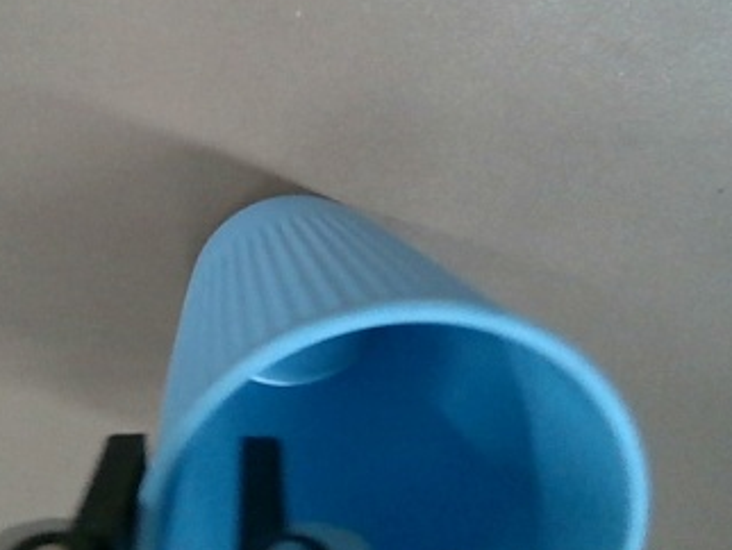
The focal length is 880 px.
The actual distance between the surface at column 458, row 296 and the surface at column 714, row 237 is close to 12.6cm.
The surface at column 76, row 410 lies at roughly 24.5cm from the camera.
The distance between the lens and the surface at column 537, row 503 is 17.6cm.
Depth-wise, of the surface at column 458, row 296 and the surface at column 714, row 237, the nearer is the surface at column 458, row 296.
